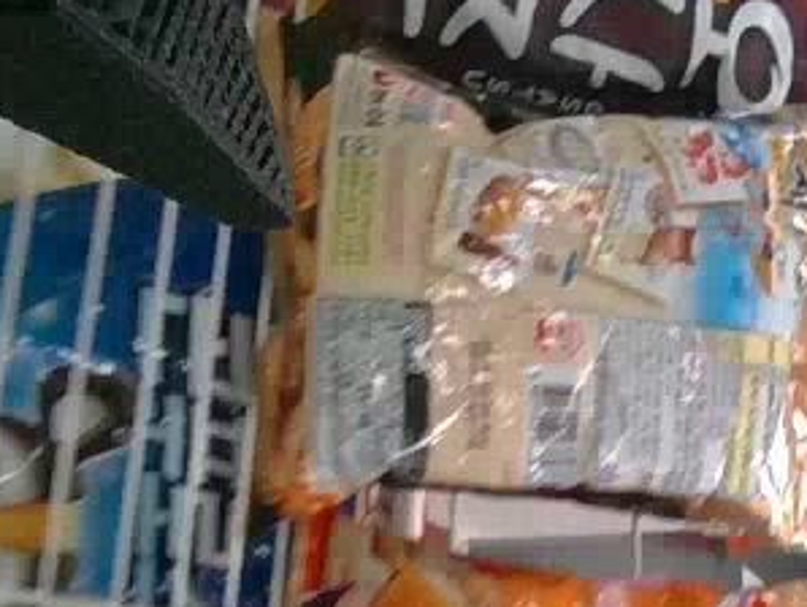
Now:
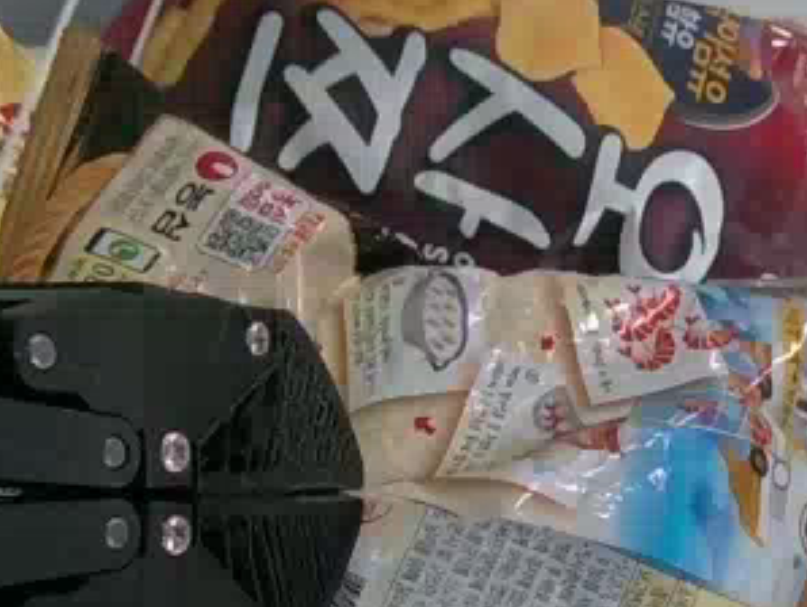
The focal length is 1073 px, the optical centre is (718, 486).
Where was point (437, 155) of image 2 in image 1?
[566, 22]
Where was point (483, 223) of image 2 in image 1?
[609, 75]
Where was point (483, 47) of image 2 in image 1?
out of view
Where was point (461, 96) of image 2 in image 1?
out of view
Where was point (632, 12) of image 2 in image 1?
out of view
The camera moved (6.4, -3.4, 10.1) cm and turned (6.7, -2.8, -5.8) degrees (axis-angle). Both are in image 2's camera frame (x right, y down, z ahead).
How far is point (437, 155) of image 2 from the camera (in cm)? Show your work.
Same point in image 1: (566, 22)
Lens distortion: small
Corrected for the turn = (566, 22) rotated by (-6.7, 2.8, 5.8) degrees = (664, 156)
Parallax in x = 664 − 437 = 227 px
Pixels from centre = 664 − 718 = -54 px
Depth = (focal length × move right − pixels from centre × move ahead) / parallax = (1073 × 6.4 − (-54) × 10.1) / 227 = (6867.2 − (-545.4)) / 227 = 7412.6 / 227 = 32.7 cm
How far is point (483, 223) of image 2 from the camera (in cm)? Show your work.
Same point in image 1: (609, 75)
Lens distortion: small
Corrected for the turn = (609, 75) rotated by (-6.7, 2.8, 5.8) degrees = (699, 208)
Parallax in x = 699 − 483 = 216 px
Pixels from centre = 699 − 718 = -19 px
Depth = (focal length × move right − pixels from centre × move ahead) / parallax = (1073 × 6.4 − (-19) × 10.1) / 216 = (6867.2 − (-191.9)) / 216 = 7059.1 / 216 = 32.7 cm
